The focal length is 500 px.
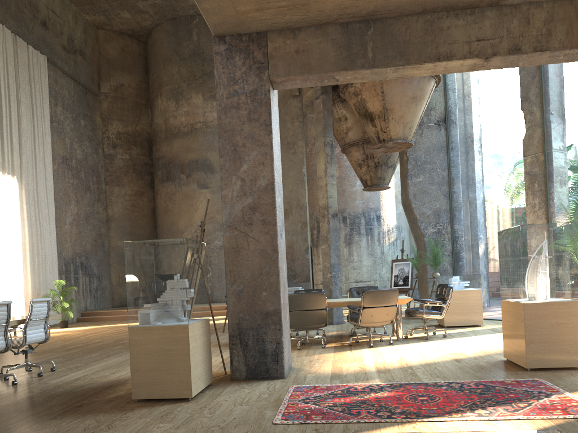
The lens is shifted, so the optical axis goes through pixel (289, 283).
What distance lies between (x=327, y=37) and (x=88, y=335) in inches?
366

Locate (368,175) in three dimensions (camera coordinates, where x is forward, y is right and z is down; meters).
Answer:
(14.33, 2.29, -3.12)

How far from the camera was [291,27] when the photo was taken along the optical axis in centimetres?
543

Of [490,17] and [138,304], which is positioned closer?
[490,17]

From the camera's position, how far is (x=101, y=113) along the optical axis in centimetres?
1989

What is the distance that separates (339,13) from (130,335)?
3924 millimetres

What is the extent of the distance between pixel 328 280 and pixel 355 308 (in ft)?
13.1

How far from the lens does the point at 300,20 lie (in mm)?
5273

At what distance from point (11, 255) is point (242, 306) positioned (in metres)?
11.0

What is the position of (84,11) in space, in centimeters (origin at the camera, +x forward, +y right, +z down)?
(1862, -766, -1022)

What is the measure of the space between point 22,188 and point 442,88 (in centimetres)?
1180

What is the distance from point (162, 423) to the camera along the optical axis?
3976mm

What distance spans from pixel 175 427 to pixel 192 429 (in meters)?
0.18

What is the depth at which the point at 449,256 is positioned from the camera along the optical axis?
1155cm

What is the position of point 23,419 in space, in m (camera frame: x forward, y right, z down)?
(4.31, -2.31, 1.19)

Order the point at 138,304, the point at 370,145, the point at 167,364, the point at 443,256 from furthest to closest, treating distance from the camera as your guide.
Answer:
the point at 138,304 → the point at 370,145 → the point at 443,256 → the point at 167,364

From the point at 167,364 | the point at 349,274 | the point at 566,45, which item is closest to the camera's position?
the point at 167,364

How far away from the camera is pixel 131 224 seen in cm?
2042

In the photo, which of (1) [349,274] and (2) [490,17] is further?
(1) [349,274]

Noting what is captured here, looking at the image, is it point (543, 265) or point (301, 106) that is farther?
point (543, 265)

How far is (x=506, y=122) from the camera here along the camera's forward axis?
50.9 feet

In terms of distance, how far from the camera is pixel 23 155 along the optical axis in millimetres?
14441

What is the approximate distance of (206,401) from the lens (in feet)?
15.2
